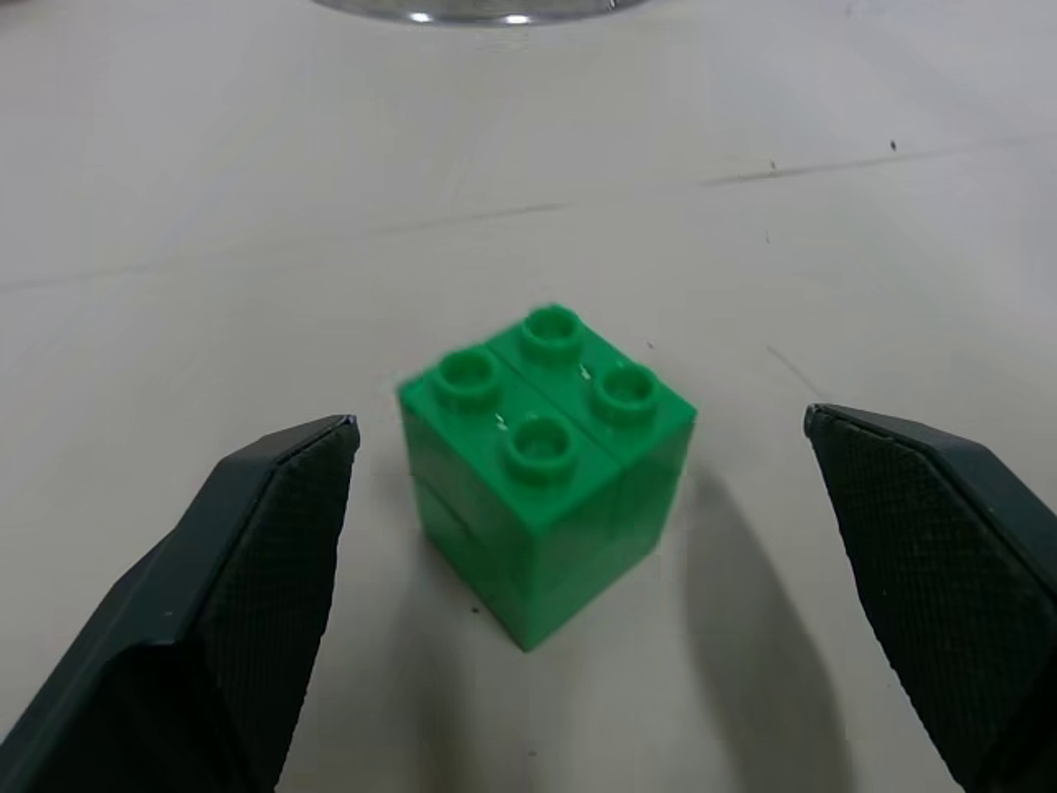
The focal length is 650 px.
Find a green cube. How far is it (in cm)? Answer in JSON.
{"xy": [549, 441], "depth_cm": 9.3}
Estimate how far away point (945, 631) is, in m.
0.07
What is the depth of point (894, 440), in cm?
7.9
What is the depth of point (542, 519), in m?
0.09
